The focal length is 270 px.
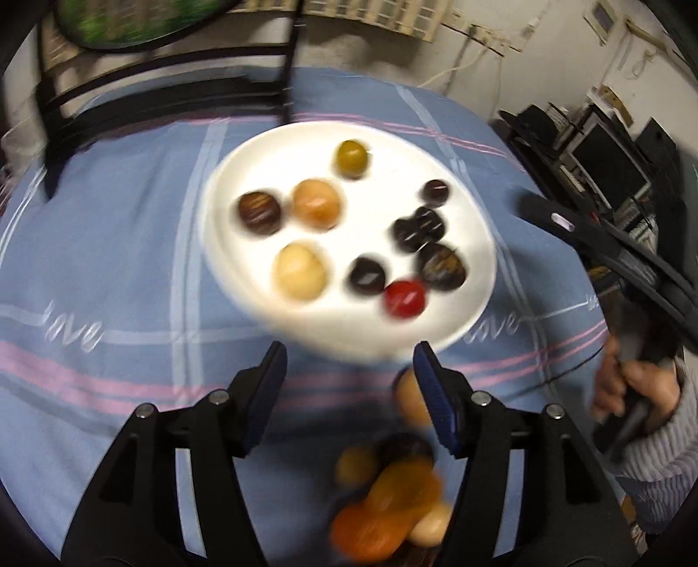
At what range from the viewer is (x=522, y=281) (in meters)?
0.254

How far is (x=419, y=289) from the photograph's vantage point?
0.593ft

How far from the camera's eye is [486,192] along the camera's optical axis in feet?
1.011

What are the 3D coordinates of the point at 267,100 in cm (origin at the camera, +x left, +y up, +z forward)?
(10.1, 22.0, 27.1)

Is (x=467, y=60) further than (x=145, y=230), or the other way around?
(x=467, y=60)

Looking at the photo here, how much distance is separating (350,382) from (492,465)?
134 mm

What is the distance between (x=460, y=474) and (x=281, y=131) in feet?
1.138

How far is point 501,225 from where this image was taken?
0.285 m

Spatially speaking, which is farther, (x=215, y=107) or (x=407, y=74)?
(x=407, y=74)

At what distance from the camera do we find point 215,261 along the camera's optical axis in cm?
15.3

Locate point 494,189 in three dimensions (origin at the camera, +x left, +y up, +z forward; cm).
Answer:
(-20.2, 12.1, 31.8)

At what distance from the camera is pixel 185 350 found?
15.2 centimetres

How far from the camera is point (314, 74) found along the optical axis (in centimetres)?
37.7

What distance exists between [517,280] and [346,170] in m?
0.216

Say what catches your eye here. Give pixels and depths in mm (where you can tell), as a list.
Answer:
- red fruit (405, 298): 177 mm
- white plate (227, 183): 196 mm
- monitor (611, 170)

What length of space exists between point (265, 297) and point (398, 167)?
0.213m

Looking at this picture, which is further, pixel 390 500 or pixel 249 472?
pixel 249 472

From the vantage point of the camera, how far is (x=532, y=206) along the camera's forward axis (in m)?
0.128
